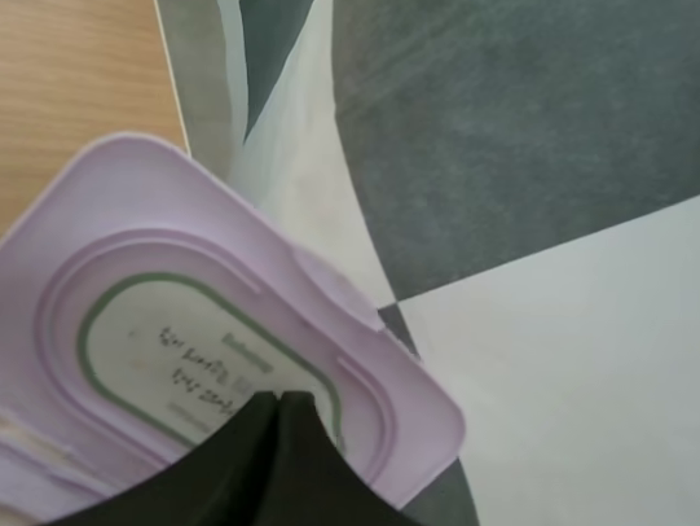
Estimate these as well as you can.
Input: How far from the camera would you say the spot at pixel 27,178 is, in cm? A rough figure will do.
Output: 18cm
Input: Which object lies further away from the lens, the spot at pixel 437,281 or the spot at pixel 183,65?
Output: the spot at pixel 183,65
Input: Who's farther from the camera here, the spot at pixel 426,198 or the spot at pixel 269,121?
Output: the spot at pixel 269,121
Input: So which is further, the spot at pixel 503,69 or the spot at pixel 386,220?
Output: the spot at pixel 386,220
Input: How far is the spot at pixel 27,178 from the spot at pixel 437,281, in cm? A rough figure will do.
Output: 15cm
